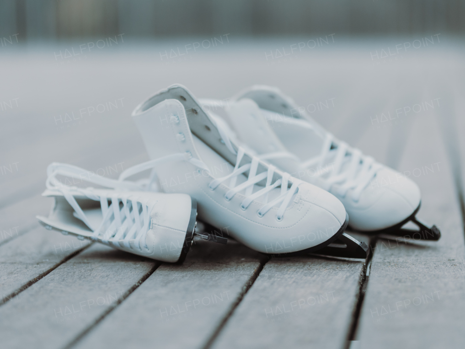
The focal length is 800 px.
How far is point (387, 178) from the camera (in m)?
0.913
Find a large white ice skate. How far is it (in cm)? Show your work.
Pixel: (326, 163)
Endpoints: (203, 99), (438, 238)
Size in the image = sqrt((438 - 203)^2 + (238 - 99)^2) = 273 px
Physical size: about 32.3 cm
Depth = focal length * physical size / size in the image = 800 * 32.3 / 273 = 94.7 cm
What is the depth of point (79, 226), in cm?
87.3
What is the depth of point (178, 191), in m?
0.870
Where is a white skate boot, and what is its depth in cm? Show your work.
Pixel: (236, 183)
Endpoints: (134, 111), (364, 257)
Size in the image = sqrt((364 - 134)^2 + (257 - 111)^2) = 272 px
Physical size: about 28.8 cm
Depth = focal length * physical size / size in the image = 800 * 28.8 / 272 = 84.7 cm
